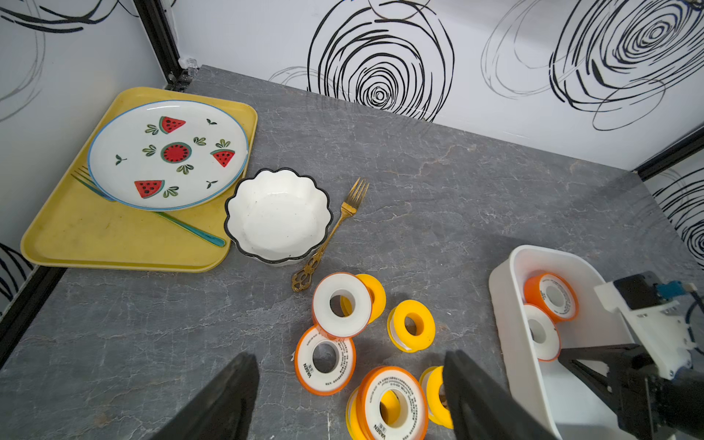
**Question:** how far till the fingertips are even with the yellow tray at (x=86, y=231)
In centimetres, please. No need to be exact. Leave out the unit.
**Answer:** 21

**Question:** right of the claw: the orange-flanged sealing tape spool at (x=548, y=292)? (Y/N)
**Answer:** Y

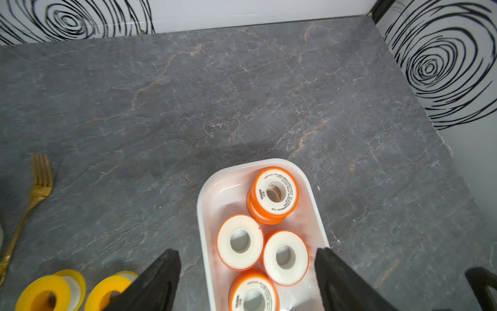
**Question:** how far till the fingertips are even with the gold fork at (x=40, y=163)
In centimetres, please. No need to be exact. Leave out the unit.
**Answer:** 16

**Question:** right of the claw: the gold fork at (x=40, y=163)? (Y/N)
**Answer:** N

